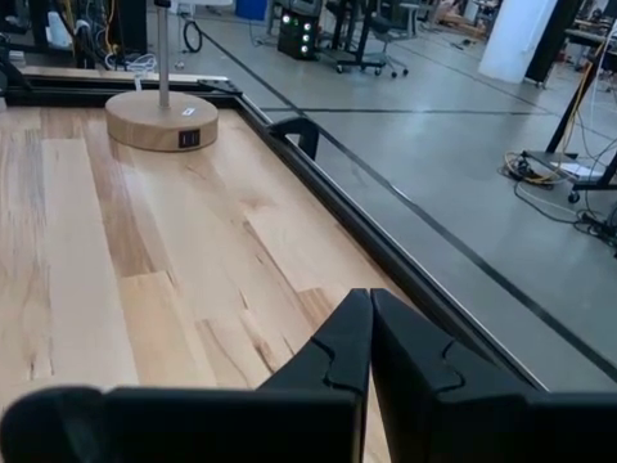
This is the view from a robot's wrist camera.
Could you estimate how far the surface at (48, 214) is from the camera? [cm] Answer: 38.8
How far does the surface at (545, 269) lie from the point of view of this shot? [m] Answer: 2.084
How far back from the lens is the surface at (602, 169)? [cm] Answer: 312.3
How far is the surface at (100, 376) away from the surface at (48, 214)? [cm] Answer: 19.4
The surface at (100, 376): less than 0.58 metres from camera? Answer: yep
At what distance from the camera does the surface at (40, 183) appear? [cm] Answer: 42.6
